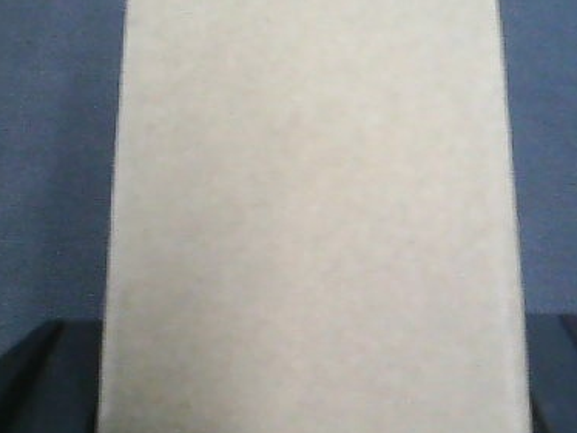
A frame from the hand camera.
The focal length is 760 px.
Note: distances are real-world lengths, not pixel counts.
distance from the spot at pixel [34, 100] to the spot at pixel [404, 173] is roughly 46 centimetres
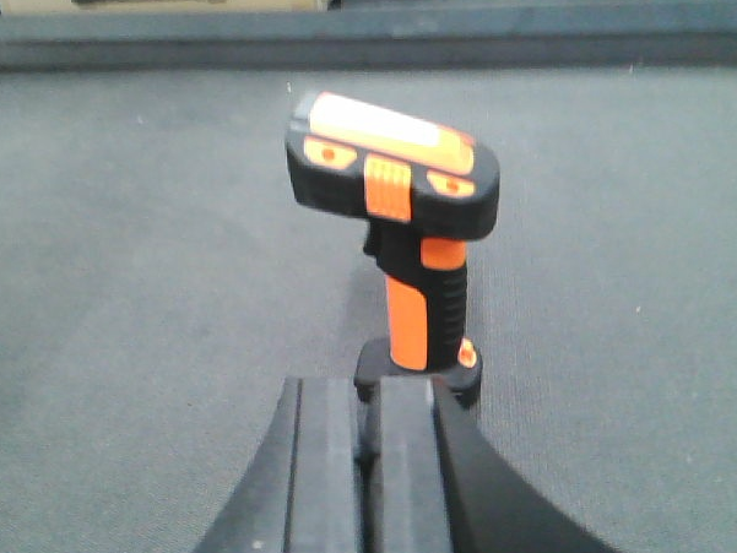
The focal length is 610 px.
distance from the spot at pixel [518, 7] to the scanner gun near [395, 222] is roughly 59 centimetres
